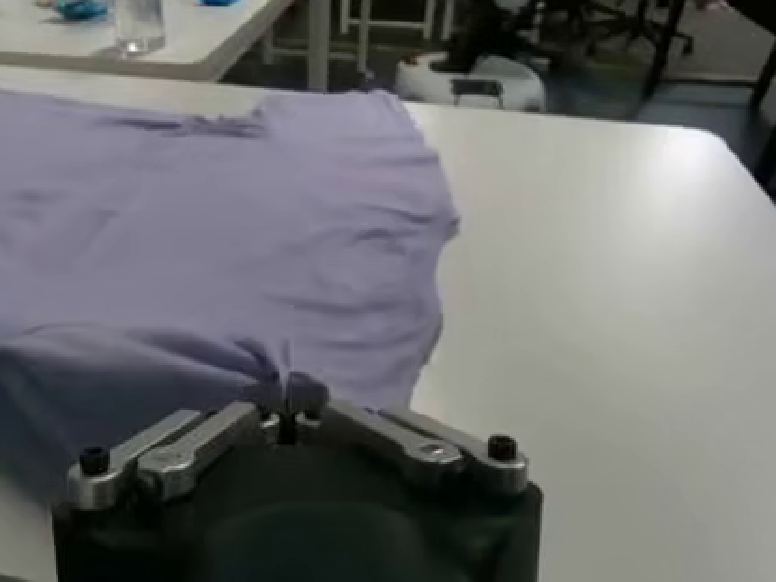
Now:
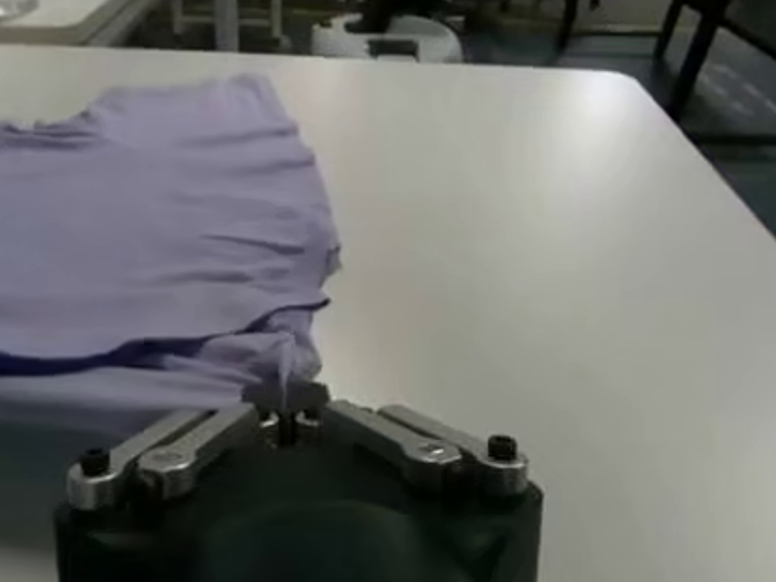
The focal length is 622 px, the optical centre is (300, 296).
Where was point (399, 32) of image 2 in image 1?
[483, 73]
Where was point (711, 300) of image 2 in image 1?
[775, 347]
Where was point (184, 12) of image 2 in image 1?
[274, 43]
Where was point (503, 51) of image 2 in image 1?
[588, 95]
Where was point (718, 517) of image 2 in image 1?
[764, 530]
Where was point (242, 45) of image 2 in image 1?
[330, 81]
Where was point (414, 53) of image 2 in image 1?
[497, 94]
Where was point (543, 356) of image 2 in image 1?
[613, 382]
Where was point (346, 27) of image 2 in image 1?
[431, 65]
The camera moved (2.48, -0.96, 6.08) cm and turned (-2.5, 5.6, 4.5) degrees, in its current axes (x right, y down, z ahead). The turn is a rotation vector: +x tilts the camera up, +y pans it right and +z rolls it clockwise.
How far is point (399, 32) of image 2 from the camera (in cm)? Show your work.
In image 1: (483, 73)
Lens distortion: small
Corrected for the turn = (483, 73) rotated by (2.5, -5.6, -4.5) degrees = (402, 36)
Disparity in y = 36 - 32 = 4 px, too small to triangulate
Depth ≈ 231.9 cm
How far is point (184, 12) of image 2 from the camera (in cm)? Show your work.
In image 1: (274, 43)
Lens distortion: small
Corrected for the turn = (274, 43) rotated by (2.5, -5.6, -4.5) degrees = (190, 13)
Disparity in x = 190 - 184 = 6 px, too small to triangulate
Depth ≈ 323.4 cm
